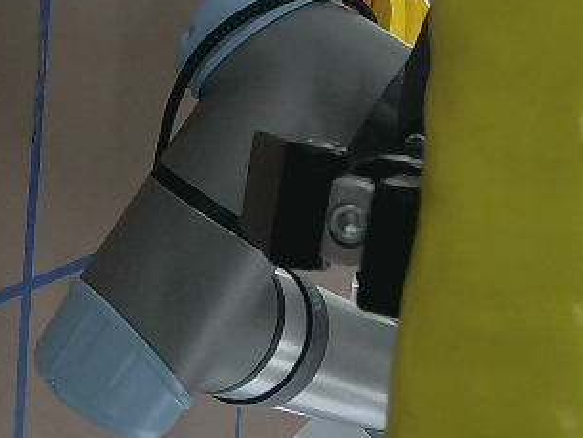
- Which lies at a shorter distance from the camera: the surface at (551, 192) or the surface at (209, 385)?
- The surface at (551, 192).
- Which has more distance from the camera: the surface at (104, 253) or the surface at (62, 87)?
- The surface at (62, 87).
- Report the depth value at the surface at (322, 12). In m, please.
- 0.395 m.
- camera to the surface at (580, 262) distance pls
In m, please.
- 0.135 m.
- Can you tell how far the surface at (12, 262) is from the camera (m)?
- 0.653 m.
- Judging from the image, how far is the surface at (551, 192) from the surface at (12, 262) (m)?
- 0.572 m.
